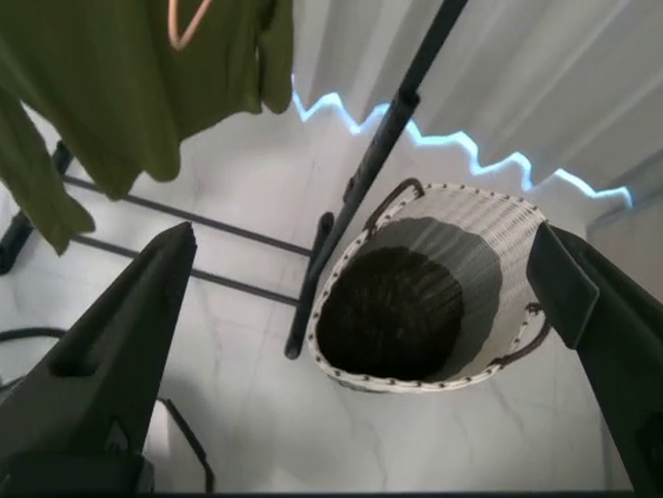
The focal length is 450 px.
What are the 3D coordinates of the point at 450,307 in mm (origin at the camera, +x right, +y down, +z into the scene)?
(298, 146, 1120)

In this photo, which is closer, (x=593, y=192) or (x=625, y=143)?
(x=625, y=143)

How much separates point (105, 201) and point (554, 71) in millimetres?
1175

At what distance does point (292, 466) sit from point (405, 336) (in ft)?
1.364

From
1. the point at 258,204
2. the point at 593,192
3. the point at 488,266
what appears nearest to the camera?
the point at 488,266

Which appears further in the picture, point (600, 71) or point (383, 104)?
point (383, 104)

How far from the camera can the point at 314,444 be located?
1050mm

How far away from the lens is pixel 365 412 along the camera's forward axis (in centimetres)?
109.4

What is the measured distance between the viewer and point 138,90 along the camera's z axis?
561 millimetres

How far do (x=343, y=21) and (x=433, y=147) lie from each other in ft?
1.618

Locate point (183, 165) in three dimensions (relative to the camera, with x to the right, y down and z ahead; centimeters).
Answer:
(-41.0, -23.1, 123.0)

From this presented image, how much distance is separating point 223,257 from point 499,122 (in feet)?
2.896

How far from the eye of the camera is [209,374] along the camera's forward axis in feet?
3.476

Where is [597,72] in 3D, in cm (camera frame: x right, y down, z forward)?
(64.1, -42.5, 107.0)

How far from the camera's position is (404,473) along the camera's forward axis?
1063 millimetres

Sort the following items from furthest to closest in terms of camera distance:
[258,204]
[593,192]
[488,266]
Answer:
1. [593,192]
2. [258,204]
3. [488,266]

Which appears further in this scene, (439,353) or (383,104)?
(383,104)

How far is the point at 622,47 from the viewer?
3.278ft

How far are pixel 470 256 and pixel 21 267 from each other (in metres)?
1.064

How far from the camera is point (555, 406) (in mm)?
1198

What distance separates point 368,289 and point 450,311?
0.216 meters

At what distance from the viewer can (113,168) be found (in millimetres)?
693

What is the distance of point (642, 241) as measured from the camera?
49.75 inches
